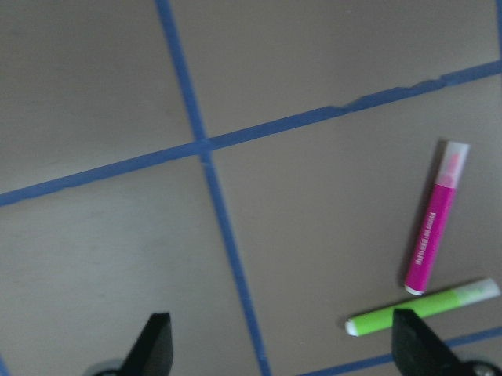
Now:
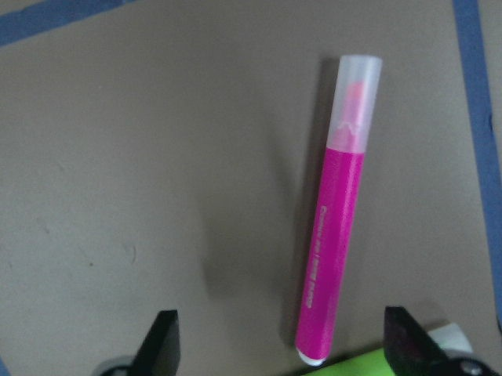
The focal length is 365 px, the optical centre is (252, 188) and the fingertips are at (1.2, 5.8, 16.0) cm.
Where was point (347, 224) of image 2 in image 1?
[443, 223]
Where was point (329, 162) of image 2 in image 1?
[436, 191]
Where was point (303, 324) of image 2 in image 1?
[412, 273]
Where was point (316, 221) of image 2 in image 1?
[425, 221]
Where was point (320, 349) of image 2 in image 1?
[421, 286]
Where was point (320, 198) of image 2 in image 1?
[429, 208]
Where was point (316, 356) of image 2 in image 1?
[418, 289]
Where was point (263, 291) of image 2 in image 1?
[390, 255]
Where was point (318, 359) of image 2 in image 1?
[419, 291]
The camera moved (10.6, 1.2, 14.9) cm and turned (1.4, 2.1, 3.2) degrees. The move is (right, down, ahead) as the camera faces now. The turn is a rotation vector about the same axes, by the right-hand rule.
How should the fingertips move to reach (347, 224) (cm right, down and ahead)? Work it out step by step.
Same point in image 1: (443, 223)
Lens distortion: small
With the camera's turn undone = (443, 223) rotated by (-1.4, -2.1, -3.2) degrees = (429, 221)
Parallax in x = 429 - 347 = 82 px
Pixels from centre = 429 - 252 = 177 px
Depth = (focal length × move right - pixels from centre × move ahead) / parallax = (365 × 10.6 - 177 × 14.9) / 82 = (3869 - 2637.3) / 82 = 1231.7 / 82 = 15.0 cm
Right of the camera = (x - centre x) × depth / focal length = (347 - 252) × 15.0 / 365 = 3.9 cm
Down from the camera = (y - centre y) × depth / focal length = (224 - 188) × 15.0 / 365 = 1.5 cm
From the fingertips = (right, down, depth) - fingertips = (3.9, 1.5, 15.0) - (1.2, 5.8, 16.0) = (2.7, -4.3, -1.0) cm
Is that point where the fingertips would close? no
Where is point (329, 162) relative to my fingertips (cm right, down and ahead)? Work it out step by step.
Same point in image 1: (436, 191)
Lens distortion: small
With the camera's turn undone = (436, 191) rotated by (-1.4, -2.1, -3.2) degrees = (420, 190)
Parallax in x = 420 - 329 = 91 px
Pixels from centre = 420 - 252 = 168 px
Depth = (focal length × move right - pixels from centre × move ahead) / parallax = (365 × 10.6 - 168 × 14.9) / 91 = (3869 - 2503.2) / 91 = 1365.8 / 91 = 15.0 cm
Right of the camera = (x - centre x) × depth / focal length = (329 - 252) × 15.0 / 365 = 3.2 cm
Down from the camera = (y - centre y) × depth / focal length = (162 - 188) × 15.0 / 365 = -1.1 cm
From the fingertips = (right, down, depth) - fingertips = (3.2, -1.1, 15.0) - (1.2, 5.8, 16.0) = (2.0, -6.9, -1.0) cm
Is that point where the fingertips would close? no
